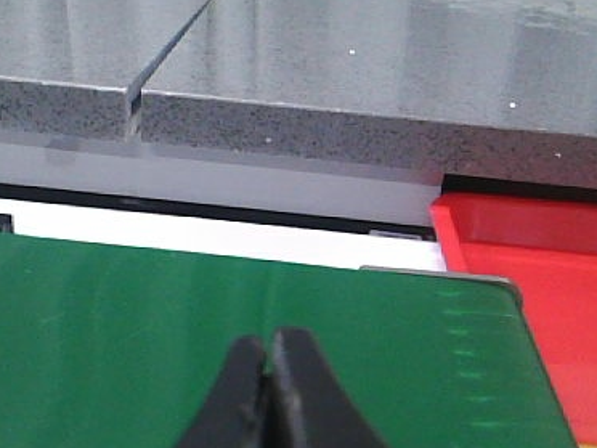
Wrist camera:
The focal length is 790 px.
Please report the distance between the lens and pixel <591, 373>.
0.450 meters
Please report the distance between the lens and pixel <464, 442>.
0.292 meters
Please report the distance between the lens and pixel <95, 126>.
0.537 meters
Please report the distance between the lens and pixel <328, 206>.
0.578 meters
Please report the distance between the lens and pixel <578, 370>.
0.452 meters
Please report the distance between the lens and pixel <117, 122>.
0.535 meters
